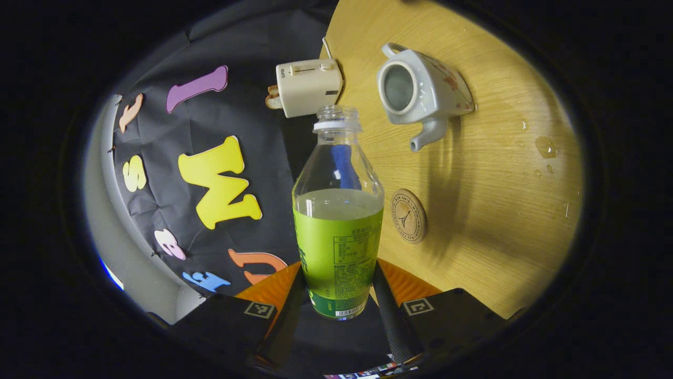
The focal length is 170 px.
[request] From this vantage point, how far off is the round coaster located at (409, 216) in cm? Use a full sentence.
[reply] From the look of it, the round coaster located at (409, 216) is 31.0cm from the camera.
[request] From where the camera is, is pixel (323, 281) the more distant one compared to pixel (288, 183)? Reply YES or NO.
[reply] NO
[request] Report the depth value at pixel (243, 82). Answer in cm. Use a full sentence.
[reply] From the look of it, pixel (243, 82) is 39.4cm from the camera.
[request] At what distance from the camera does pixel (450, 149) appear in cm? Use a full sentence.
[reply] The estimated depth of pixel (450, 149) from the camera is 17.3cm.
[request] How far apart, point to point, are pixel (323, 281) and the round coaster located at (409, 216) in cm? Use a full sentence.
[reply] Pixel (323, 281) and the round coaster located at (409, 216) sit about 26.5cm from each other.
